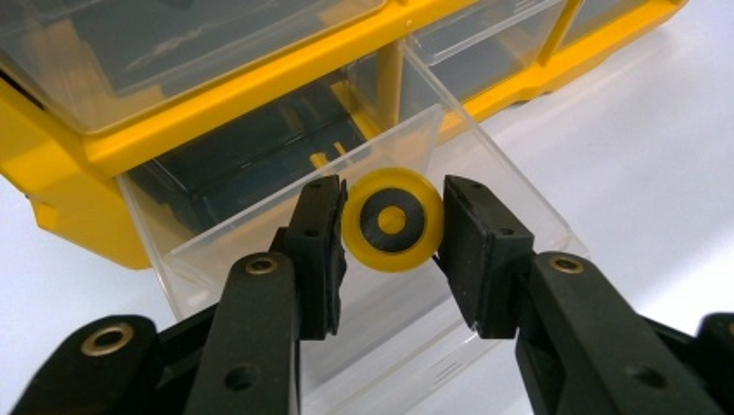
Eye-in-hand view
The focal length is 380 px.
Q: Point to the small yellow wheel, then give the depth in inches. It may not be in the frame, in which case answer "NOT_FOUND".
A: x=392, y=260, 3.7 inches
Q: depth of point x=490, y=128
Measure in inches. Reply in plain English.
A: 10.2 inches from the camera.
